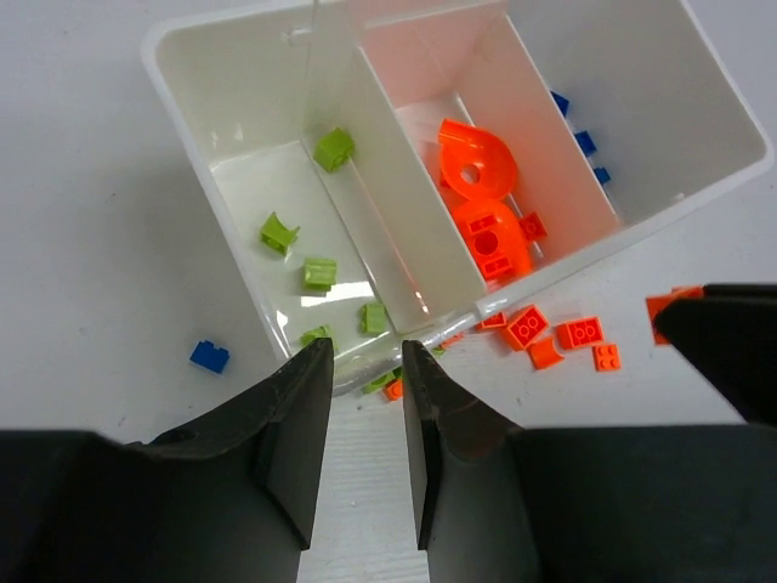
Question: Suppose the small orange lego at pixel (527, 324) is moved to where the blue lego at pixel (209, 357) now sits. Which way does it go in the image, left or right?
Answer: left

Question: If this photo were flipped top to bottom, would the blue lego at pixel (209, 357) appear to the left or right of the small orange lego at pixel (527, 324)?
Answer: left

